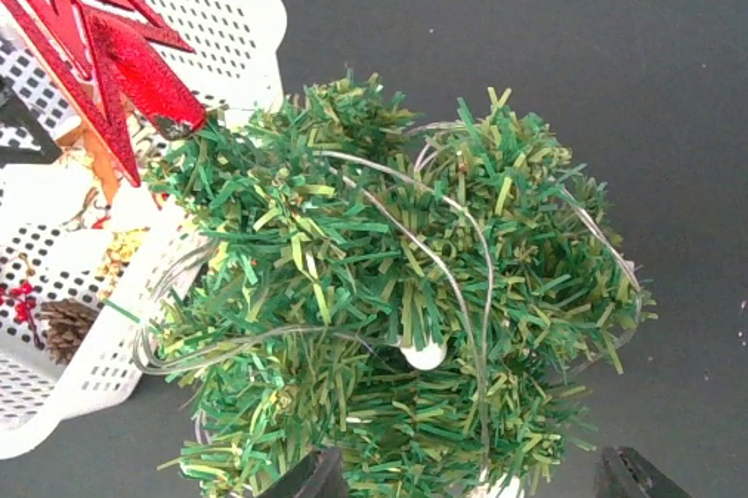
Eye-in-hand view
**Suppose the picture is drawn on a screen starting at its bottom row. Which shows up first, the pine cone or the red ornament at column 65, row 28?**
the pine cone

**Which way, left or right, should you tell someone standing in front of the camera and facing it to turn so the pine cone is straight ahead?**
right

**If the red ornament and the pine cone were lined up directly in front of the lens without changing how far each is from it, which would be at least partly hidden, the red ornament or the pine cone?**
the pine cone

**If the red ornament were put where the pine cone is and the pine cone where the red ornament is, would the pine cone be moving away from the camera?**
no

